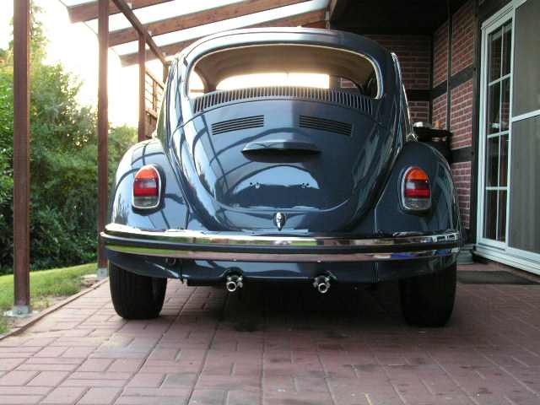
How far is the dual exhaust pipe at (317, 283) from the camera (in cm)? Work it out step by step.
Edge pixels: (225, 283), (331, 284)
Physical size: about 40.7 cm
Size in the image = sqrt((331 - 225)^2 + (284 - 283)^2) = 106 px
Focal length: about 800 px
Depth = focal length * physical size / size in the image = 800 * 40.7 / 106 = 307.2 cm
